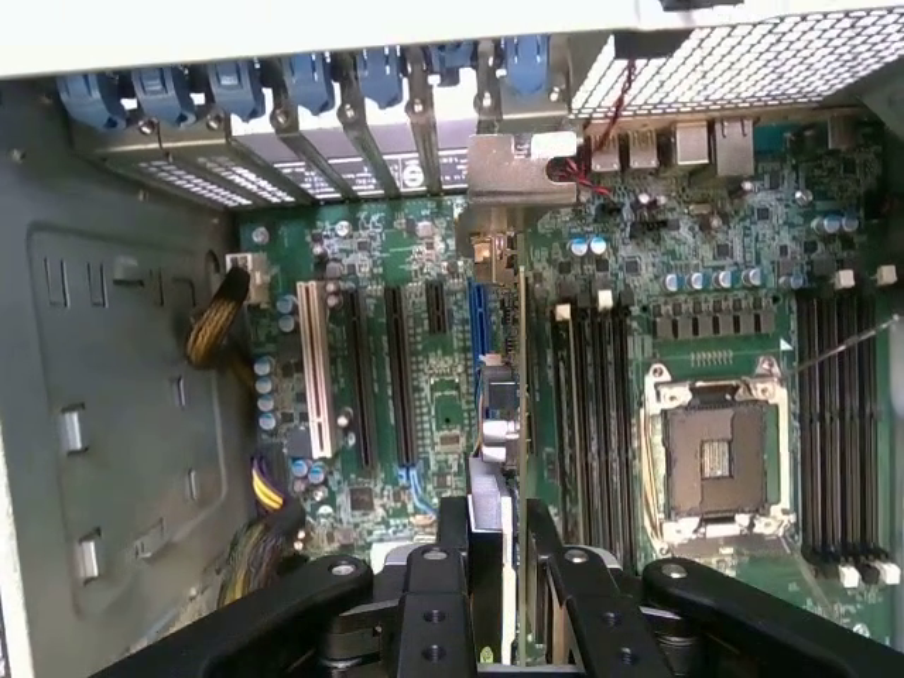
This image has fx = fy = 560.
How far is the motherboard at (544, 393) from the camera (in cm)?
28.1
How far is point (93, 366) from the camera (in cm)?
17.2
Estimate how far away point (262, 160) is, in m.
0.194
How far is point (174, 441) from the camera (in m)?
0.216
